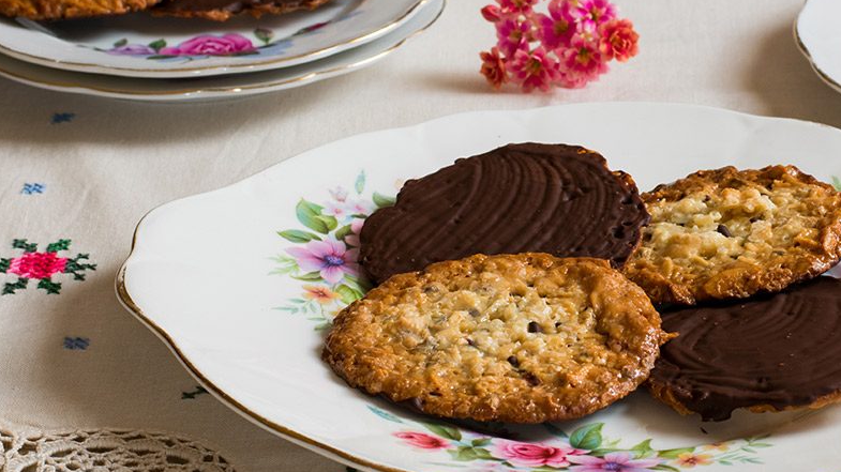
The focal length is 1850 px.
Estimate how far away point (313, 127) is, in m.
0.589
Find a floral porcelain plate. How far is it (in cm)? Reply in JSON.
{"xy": [637, 440], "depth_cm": 44.2}
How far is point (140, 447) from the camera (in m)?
0.454
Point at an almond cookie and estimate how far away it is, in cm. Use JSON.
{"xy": [500, 338], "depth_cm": 44.9}
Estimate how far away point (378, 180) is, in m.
0.526
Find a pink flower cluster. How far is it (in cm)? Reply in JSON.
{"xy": [554, 33], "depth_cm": 60.7}
